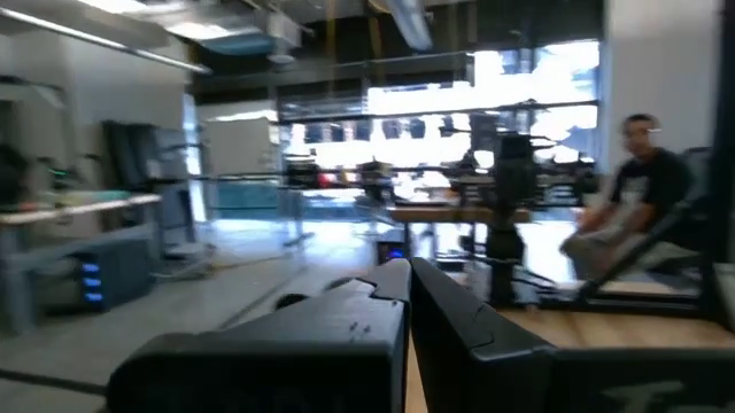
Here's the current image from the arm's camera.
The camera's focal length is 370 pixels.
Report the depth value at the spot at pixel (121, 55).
431.8 cm

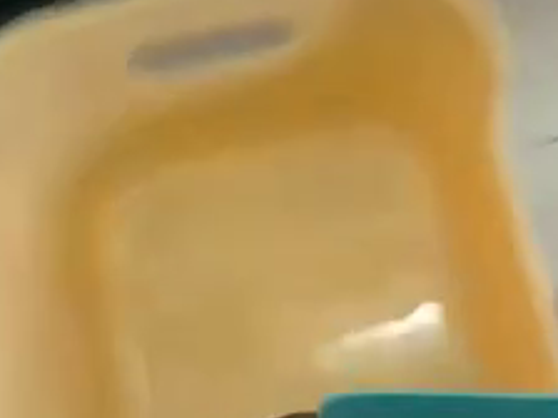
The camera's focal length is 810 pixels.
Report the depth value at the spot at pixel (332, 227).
19.2 cm

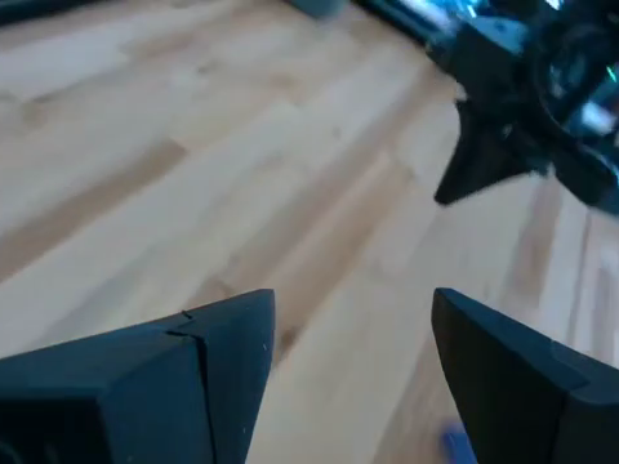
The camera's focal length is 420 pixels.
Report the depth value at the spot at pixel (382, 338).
33.9 cm

